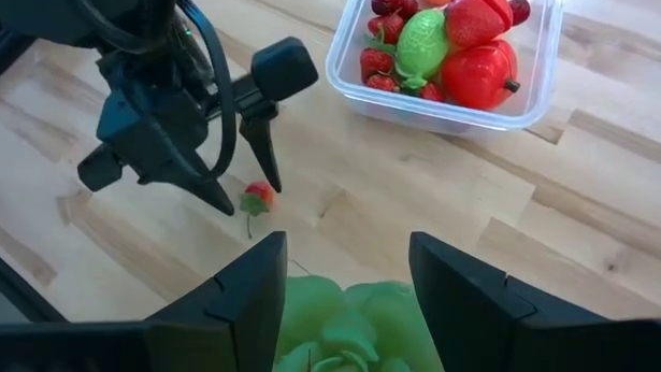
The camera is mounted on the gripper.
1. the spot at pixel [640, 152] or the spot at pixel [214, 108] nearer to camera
the spot at pixel [214, 108]
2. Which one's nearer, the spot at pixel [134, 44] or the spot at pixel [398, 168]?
the spot at pixel [134, 44]
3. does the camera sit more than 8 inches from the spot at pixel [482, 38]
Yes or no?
yes
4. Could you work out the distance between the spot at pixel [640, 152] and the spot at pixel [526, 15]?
6.1 inches
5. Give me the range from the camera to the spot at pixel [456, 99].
12.0 inches
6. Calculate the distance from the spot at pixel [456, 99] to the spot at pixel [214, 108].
7.9 inches
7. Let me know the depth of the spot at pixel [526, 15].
12.6 inches
